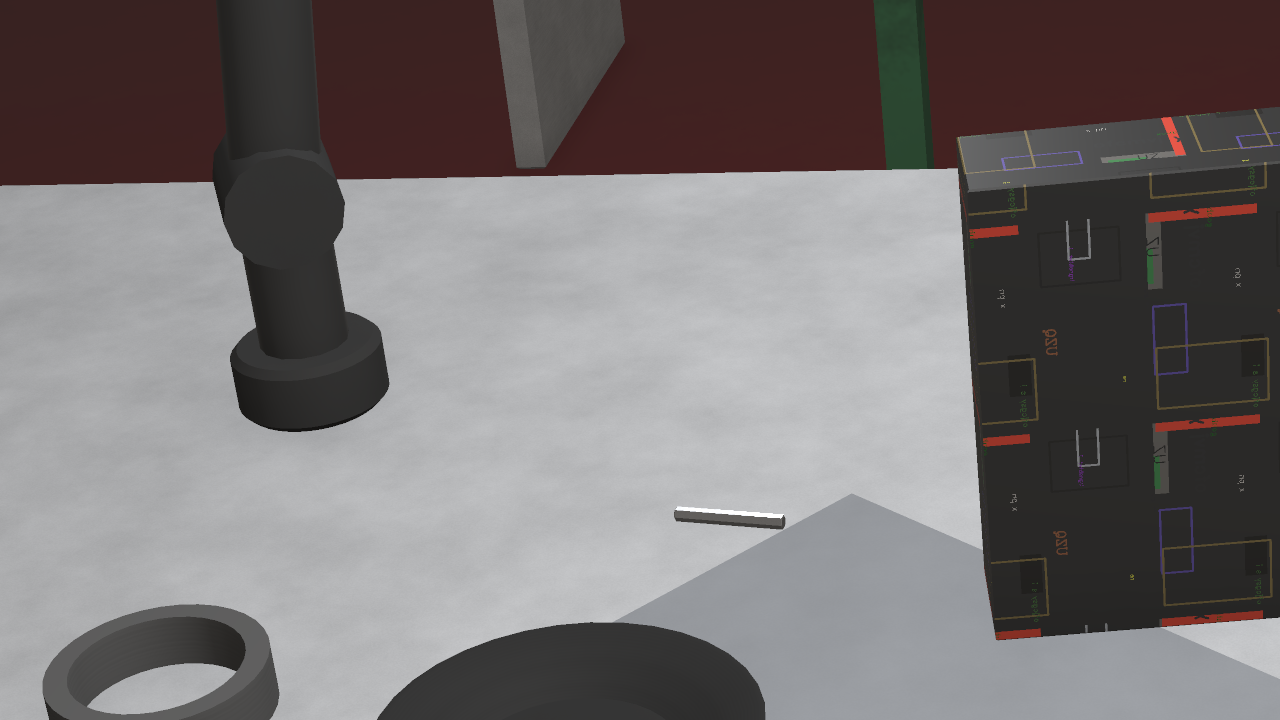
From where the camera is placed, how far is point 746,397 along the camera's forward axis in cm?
139.3

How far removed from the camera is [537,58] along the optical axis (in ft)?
12.379

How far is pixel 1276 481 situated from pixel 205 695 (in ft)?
1.465

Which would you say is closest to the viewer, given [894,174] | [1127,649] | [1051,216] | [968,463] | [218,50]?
[1051,216]

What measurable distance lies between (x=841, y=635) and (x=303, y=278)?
367 millimetres

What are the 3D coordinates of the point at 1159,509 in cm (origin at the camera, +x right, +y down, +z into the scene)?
(21.1, 6.1, 113.1)

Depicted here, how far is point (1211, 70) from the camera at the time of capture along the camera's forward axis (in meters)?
3.871

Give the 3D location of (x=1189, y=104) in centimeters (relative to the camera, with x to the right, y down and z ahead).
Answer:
(74.4, -34.6, 376.7)

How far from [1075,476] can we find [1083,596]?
2.23 inches

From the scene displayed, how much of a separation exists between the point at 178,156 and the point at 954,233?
8.600 feet

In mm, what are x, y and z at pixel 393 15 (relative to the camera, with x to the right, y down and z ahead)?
(-397, -555, 4487)

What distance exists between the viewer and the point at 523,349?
147.2cm

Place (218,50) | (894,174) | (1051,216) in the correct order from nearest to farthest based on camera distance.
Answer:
(1051,216) < (894,174) < (218,50)

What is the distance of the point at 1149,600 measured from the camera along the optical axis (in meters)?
1.150

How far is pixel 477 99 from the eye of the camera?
409.3 cm

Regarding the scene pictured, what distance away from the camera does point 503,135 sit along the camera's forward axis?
394.9 cm

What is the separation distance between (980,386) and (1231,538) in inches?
4.95

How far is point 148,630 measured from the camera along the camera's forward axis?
1.213 m

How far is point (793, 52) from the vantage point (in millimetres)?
4124

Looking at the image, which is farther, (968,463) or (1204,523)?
(968,463)

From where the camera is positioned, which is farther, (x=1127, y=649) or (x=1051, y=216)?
(x=1127, y=649)

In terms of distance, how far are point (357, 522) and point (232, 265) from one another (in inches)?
13.44
